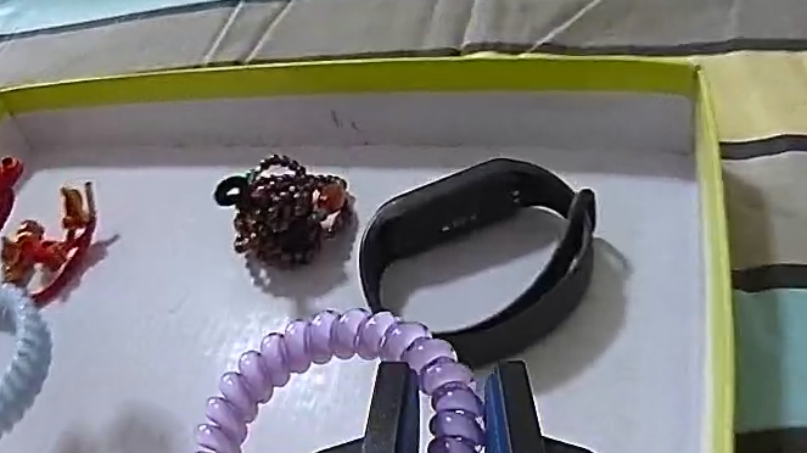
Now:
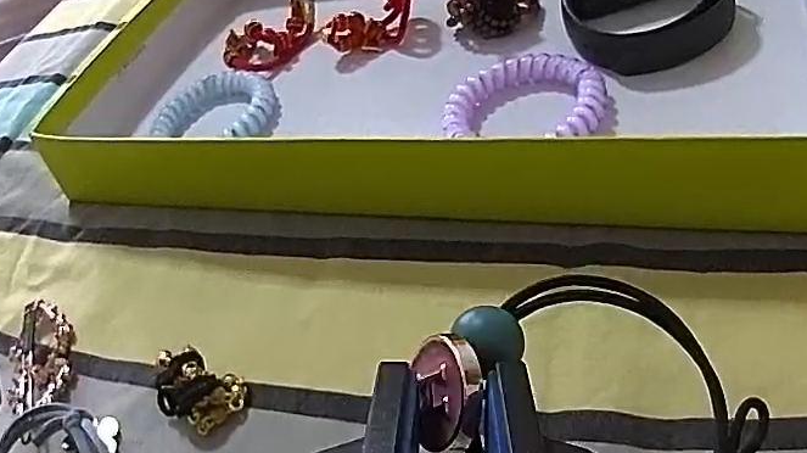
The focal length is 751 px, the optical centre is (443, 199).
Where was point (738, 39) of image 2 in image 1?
[596, 304]
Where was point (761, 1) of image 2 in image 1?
[637, 225]
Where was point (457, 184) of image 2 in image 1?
out of view
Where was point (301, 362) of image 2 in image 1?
out of view
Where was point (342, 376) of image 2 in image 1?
out of view
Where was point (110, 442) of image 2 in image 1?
out of view
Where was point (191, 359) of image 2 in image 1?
out of view
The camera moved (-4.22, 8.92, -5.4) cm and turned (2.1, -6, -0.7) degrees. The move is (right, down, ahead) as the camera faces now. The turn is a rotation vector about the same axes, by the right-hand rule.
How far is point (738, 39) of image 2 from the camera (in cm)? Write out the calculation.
Match in image 1: (596, 304)
Lens distortion: too large to triangulate
Depth by eye ~ 24.6 cm
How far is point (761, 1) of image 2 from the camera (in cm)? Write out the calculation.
Match in image 1: (637, 225)
Lens distortion: too large to triangulate
Depth by eye ~ 26.0 cm
